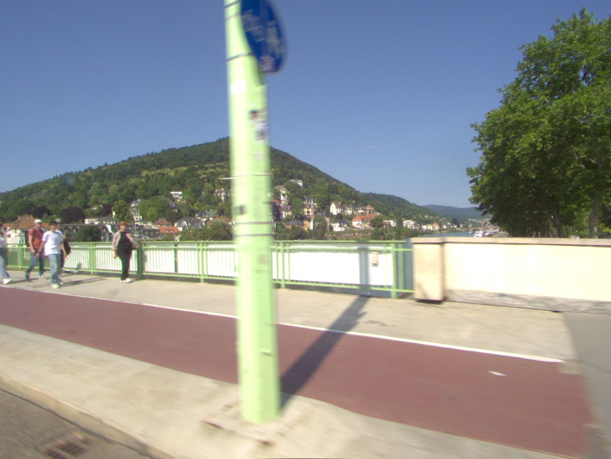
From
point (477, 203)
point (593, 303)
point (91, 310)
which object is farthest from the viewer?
point (477, 203)

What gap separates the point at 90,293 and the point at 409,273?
6.85m

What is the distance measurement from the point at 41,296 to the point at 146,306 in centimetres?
326

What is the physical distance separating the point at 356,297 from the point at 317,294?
82cm

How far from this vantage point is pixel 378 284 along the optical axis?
23.9 ft

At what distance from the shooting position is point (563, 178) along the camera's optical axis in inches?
1346

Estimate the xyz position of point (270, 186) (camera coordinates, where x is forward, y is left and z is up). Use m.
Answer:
(2.77, 0.26, 0.30)

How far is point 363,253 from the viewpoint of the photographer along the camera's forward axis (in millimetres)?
7486

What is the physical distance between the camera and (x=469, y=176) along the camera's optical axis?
3700 cm

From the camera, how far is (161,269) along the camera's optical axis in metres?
10.6

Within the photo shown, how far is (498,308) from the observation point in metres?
6.32

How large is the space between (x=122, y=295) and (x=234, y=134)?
655 centimetres

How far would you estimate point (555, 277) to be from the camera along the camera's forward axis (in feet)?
19.7

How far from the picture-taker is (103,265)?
39.4 feet

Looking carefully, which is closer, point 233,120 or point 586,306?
point 233,120

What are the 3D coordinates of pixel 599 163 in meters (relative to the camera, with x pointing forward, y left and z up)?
(25.79, -19.98, 4.28)

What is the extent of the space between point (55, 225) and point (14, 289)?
1.76m

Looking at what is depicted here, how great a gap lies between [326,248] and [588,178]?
82.7ft

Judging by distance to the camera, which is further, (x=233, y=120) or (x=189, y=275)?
(x=189, y=275)

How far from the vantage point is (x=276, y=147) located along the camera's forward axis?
8.85ft

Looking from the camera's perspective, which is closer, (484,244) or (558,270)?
(558,270)

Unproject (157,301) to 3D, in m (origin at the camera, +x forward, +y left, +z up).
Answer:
(7.18, 2.85, -1.34)

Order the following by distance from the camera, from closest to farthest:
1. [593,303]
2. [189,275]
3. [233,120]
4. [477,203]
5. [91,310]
[233,120]
[593,303]
[91,310]
[189,275]
[477,203]
